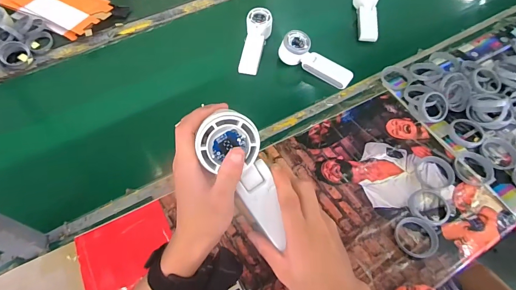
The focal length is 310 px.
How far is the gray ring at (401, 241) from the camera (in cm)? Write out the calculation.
Edges: (394, 237), (438, 237)
Physical span ≈ 6.8 cm
Span in the image = 438 - 394 = 44 px
Distance = focal length × physical span / span in the image = 310 × 6.8 / 44 = 47.9 cm
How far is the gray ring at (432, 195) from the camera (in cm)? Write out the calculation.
Edges: (410, 195), (450, 216)
Physical span ≈ 7.3 cm
Span in the image = √((450 - 410)² + (216 - 195)²) = 45 px
Distance = focal length × physical span / span in the image = 310 × 7.3 / 45 = 50.3 cm
